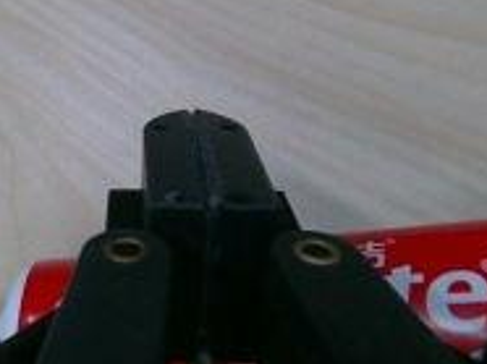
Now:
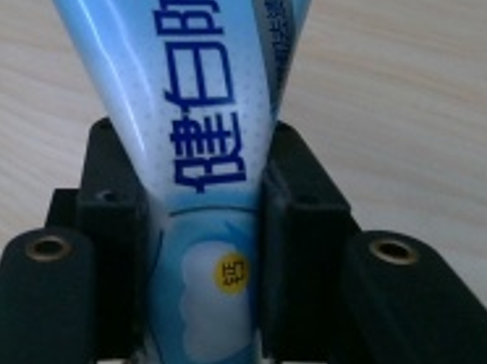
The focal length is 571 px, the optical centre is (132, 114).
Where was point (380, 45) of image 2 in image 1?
out of view
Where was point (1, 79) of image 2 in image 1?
out of view
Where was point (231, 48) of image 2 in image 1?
out of view
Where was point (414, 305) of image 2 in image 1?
on the gripper
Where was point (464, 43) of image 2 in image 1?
out of view
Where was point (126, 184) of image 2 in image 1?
on the gripper
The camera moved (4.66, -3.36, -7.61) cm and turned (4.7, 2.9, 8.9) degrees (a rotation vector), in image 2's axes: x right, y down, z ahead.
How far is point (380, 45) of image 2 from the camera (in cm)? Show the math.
In image 1: out of view, so can't triangulate
Depth by eye ≈ 24.5 cm
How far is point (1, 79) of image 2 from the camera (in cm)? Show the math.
In image 1: out of view, so can't triangulate
Depth by eye ≈ 27.4 cm
